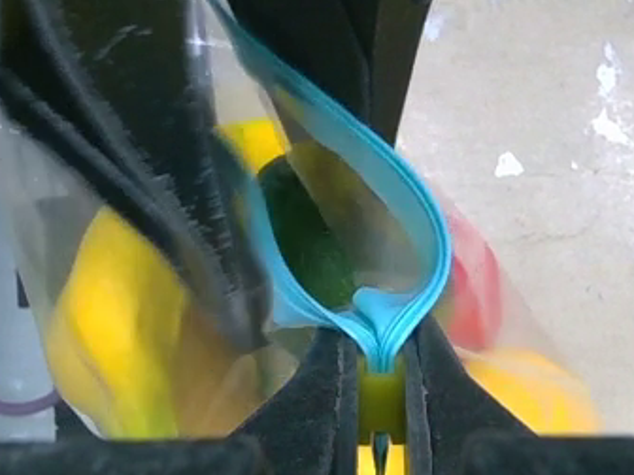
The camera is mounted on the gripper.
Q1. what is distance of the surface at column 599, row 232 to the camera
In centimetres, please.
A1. Looks like 49.4 centimetres.

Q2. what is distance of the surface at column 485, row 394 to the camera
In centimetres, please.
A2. Looks like 9.6 centimetres.

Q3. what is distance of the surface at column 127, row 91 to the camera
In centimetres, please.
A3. Looks like 12.5 centimetres.

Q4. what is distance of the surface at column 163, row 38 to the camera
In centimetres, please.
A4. Looks like 11.8 centimetres.

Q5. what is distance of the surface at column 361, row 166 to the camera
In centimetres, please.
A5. Looks like 16.7 centimetres.

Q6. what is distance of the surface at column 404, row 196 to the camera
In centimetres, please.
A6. Looks like 15.9 centimetres.

